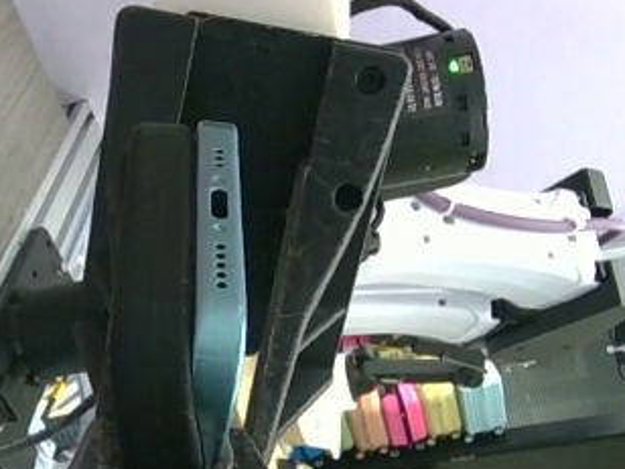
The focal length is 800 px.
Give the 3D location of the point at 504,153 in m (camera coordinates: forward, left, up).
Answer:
(0.799, -0.176, 0.073)

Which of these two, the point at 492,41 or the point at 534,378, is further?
the point at 534,378

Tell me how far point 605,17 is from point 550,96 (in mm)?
77

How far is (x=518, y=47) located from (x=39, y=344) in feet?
1.57

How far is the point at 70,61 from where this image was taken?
72.8 cm

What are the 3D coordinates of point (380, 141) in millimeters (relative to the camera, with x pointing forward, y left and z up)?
(222, -17, 24)

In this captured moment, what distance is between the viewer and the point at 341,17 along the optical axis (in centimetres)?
24.3

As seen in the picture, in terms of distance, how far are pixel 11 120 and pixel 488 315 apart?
1.247 feet

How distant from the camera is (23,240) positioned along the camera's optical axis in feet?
1.89

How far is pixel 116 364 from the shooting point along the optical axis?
11.0 centimetres

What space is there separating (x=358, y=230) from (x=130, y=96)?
0.238ft

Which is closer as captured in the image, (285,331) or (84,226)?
(285,331)

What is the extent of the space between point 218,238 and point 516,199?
375 millimetres

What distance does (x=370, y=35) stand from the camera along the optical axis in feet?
2.35

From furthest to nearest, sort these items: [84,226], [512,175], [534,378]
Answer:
[534,378], [512,175], [84,226]

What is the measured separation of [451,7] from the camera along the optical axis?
2.328ft

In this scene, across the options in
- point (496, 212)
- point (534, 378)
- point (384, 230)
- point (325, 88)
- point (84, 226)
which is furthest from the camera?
point (534, 378)

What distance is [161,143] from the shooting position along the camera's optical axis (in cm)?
13.1

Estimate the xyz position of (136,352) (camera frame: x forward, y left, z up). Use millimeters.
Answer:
(110, 25, -17)

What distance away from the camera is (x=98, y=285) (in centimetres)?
23.8

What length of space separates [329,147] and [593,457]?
16.725 ft

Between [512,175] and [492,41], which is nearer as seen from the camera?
[492,41]

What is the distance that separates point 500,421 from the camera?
15.569ft
